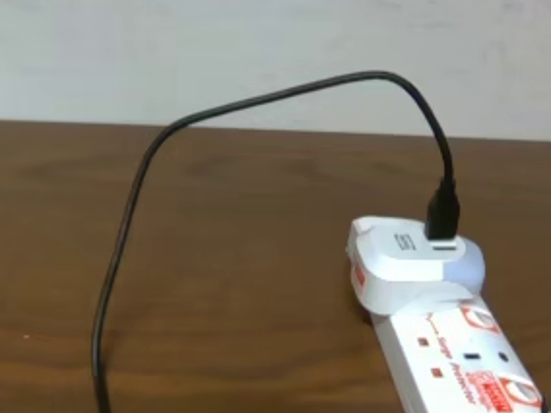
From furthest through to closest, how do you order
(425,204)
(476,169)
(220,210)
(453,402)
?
(476,169), (425,204), (220,210), (453,402)

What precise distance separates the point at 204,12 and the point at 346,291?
0.988ft

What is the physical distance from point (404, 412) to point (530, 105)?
42.3 cm

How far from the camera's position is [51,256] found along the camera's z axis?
1.325ft

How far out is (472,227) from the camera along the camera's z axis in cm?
48.1

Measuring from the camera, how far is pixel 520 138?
640mm

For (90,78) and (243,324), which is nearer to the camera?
(243,324)

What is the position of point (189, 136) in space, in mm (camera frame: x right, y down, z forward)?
(-81, -65, 587)

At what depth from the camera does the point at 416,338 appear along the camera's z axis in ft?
1.06

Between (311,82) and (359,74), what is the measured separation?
46mm

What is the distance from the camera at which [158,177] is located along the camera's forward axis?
51.2 centimetres

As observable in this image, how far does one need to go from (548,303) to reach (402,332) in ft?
0.42

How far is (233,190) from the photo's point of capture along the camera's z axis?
1.646 feet

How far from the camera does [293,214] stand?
47.7 cm

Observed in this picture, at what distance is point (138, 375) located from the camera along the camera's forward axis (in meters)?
0.32

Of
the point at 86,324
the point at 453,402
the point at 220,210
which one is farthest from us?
the point at 220,210

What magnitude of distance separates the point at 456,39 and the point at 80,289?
414 mm

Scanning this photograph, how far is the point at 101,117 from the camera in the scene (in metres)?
0.60

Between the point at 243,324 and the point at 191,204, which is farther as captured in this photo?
the point at 191,204

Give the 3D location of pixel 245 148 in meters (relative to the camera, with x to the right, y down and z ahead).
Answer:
(-0.028, -0.052, 0.574)

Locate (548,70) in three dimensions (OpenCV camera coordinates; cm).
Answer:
(25.8, -12.9, 62.0)

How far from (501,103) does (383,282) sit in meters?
0.35

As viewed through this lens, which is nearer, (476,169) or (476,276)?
(476,276)
